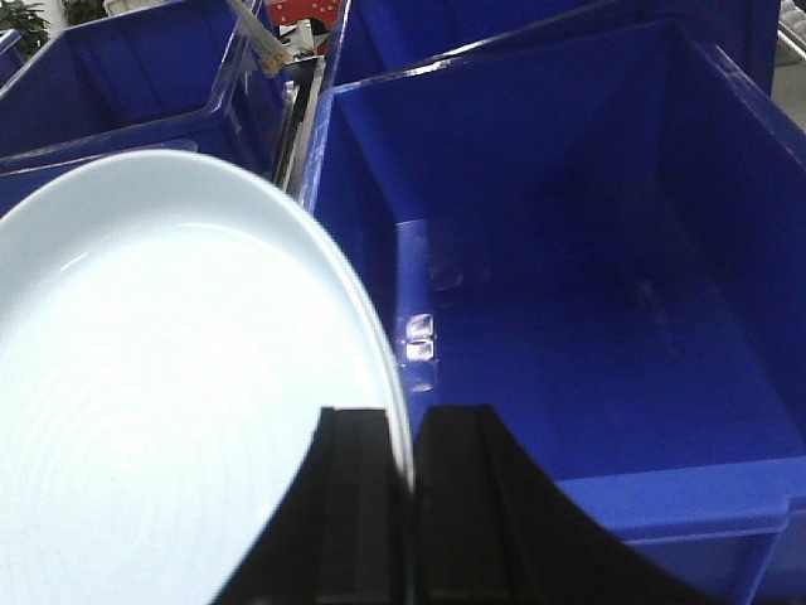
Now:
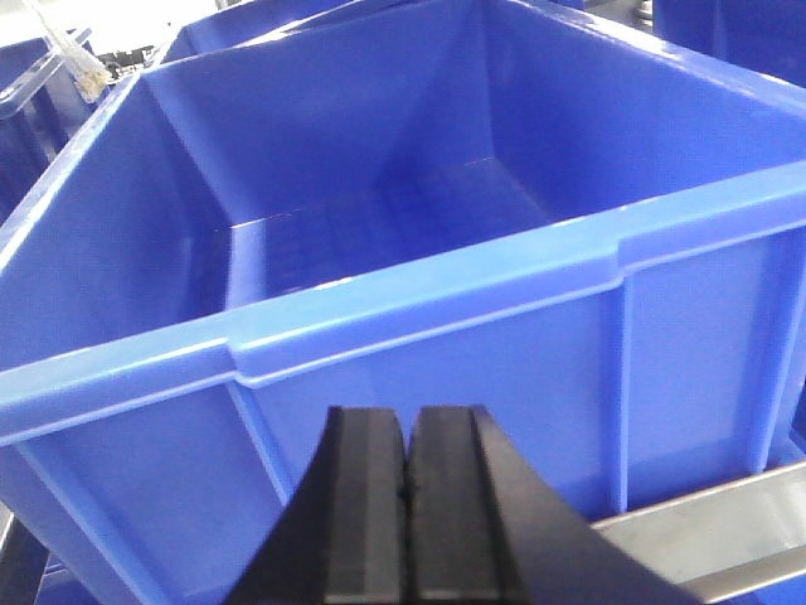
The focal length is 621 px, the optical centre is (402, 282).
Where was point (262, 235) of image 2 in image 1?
[423, 234]
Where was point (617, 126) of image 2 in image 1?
[799, 249]
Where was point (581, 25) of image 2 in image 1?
[779, 136]
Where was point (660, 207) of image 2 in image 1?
out of view
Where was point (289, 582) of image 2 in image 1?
on the gripper
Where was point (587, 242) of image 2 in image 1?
[763, 496]
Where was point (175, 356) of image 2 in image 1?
hidden
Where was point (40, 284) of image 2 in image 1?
hidden
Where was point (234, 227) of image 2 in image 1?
[399, 224]
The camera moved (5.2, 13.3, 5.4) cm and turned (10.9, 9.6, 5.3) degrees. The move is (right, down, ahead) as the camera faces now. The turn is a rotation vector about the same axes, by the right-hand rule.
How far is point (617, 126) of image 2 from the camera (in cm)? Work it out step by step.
Same point in image 1: (799, 249)
Lens distortion: small
With the camera's turn undone = (799, 249) rotated by (-10.9, -9.6, -5.3) degrees = (667, 336)
Disparity in y = 336 - 126 = 210 px
Pixels from centre = 336 - 282 = 54 px
Depth = (focal length × move down - pixels from centre × move ahead) / disparity = (621 × 13.3 - 54 × 5.4) / 210 = (8259.3 - 291.6) / 210 = 7967.7 / 210 = 37.9 cm
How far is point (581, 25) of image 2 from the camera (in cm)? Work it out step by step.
Same point in image 1: (779, 136)
Lens distortion: small
With the camera's turn undone = (779, 136) rotated by (-10.9, -9.6, -5.3) degrees = (632, 237)
Disparity in y = 237 - 25 = 212 px
Pixels from centre = 237 - 282 = -45 px
Depth = (focal length × move down - pixels from centre × move ahead) / disparity = (621 × 13.3 - (-45) × 5.4) / 212 = (8259.3 - (-243)) / 212 = 8502.3 / 212 = 40.1 cm
